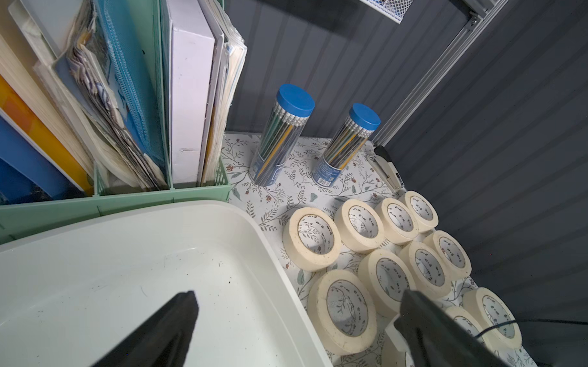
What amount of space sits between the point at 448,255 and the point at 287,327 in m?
0.495

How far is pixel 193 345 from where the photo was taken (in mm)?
284

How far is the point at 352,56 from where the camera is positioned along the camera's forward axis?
54.4cm

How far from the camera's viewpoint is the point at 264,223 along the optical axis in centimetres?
43.5

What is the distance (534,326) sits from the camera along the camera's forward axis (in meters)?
0.535

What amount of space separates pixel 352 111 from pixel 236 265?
0.347m

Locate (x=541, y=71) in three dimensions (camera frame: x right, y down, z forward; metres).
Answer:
(0.579, -0.246, 0.497)

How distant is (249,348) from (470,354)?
1.040 feet

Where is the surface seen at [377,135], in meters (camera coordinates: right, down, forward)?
(0.330, -0.178, 0.850)

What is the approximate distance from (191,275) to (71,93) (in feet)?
0.820

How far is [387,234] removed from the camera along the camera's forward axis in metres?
0.542

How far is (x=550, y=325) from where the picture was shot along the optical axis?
20.18 inches

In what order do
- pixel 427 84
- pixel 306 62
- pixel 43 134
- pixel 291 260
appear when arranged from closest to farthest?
pixel 43 134 → pixel 291 260 → pixel 306 62 → pixel 427 84

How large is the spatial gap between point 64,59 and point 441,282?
68.1 centimetres

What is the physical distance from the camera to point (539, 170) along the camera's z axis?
51.0 cm

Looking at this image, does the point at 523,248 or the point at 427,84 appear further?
the point at 427,84

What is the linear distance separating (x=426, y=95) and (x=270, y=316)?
0.766 m

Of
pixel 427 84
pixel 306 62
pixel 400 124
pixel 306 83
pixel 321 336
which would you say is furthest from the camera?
pixel 400 124

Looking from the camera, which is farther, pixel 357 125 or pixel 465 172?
pixel 465 172

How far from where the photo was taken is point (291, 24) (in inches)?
17.17

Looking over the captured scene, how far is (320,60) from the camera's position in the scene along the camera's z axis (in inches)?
20.50

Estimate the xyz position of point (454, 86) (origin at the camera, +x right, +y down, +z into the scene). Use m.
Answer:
(0.485, -0.276, 0.646)

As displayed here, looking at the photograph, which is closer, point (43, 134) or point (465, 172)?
point (43, 134)
